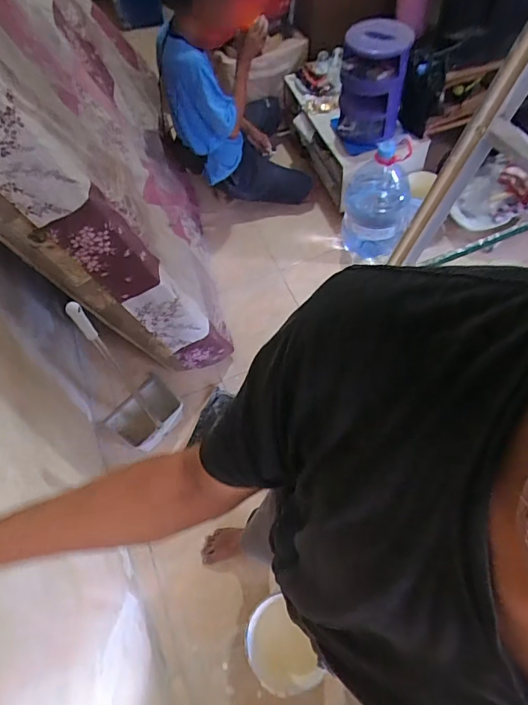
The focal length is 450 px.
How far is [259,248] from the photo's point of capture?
1792 mm

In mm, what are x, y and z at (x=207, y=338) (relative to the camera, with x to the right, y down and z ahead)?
(-183, -45, 1453)

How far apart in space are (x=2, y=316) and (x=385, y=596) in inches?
48.57

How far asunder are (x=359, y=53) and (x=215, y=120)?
1.680ft

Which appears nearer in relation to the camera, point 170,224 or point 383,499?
point 383,499

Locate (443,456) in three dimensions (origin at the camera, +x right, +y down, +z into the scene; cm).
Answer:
(8.5, 4.9, 21.3)

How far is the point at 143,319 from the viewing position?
1275mm

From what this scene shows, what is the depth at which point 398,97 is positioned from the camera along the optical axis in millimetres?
1534

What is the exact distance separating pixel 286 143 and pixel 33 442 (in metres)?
1.586

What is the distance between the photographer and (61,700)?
0.757m

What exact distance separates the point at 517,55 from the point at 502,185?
4.035 ft

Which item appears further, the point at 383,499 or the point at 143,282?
the point at 143,282

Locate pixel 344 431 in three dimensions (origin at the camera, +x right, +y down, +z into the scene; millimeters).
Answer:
(46, 45, 254)

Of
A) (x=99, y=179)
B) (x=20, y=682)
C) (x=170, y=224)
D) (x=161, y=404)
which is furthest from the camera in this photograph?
(x=161, y=404)

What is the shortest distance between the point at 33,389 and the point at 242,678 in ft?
3.154

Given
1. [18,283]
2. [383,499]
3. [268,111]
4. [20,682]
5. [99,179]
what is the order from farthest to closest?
[268,111], [18,283], [99,179], [20,682], [383,499]

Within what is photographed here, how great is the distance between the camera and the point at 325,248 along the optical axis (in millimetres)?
1775

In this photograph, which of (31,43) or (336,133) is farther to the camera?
(336,133)

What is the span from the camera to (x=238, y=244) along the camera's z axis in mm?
1781

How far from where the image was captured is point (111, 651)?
963mm

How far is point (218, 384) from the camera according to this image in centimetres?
157.6

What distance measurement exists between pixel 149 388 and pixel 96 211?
730mm

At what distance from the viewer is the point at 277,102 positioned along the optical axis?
1.797 m
